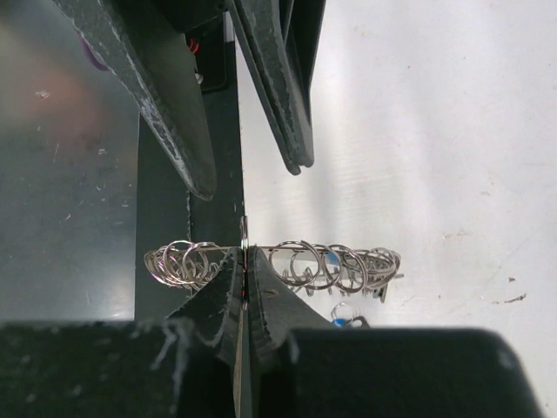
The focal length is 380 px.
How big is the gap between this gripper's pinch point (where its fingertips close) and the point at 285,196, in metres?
0.246

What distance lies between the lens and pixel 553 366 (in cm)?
31.7

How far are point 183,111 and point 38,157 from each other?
1.440ft

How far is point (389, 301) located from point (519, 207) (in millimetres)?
142

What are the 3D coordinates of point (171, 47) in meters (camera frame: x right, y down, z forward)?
(-0.041, -0.062, 0.142)

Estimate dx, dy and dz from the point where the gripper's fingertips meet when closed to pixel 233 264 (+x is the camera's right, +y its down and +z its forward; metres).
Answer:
(-0.002, -0.001, -0.029)

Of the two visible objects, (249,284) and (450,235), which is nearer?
(249,284)

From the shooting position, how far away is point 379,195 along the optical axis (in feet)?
1.228

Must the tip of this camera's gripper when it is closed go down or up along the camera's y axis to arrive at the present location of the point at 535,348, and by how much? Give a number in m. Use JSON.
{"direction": "down", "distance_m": 0.096}

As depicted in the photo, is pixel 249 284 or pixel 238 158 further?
pixel 238 158

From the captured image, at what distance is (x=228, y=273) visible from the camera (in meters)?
0.111

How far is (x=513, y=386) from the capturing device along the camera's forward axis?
0.103 ft

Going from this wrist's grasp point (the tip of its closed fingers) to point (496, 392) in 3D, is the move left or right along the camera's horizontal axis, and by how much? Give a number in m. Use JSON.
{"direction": "right", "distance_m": 0.030}

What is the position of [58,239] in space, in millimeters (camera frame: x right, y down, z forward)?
(-265, 36, 431)

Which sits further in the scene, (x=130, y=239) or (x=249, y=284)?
(x=130, y=239)

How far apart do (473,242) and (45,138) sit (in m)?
0.512

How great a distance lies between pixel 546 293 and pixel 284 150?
31.8cm

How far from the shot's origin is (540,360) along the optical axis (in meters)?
0.319

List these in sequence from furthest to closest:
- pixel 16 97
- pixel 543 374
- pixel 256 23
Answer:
pixel 16 97, pixel 543 374, pixel 256 23

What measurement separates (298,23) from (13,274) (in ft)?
1.541

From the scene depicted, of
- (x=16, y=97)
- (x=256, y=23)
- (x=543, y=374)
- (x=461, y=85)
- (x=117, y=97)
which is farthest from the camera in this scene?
(x=16, y=97)

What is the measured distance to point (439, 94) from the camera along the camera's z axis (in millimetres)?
389

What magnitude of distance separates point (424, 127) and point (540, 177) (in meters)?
0.109

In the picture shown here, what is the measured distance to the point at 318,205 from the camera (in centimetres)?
38.3

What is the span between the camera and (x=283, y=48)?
0.358ft

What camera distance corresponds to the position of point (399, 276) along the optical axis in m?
0.352

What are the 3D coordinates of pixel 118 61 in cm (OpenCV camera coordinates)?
(-4.8, -4.4, 10.9)
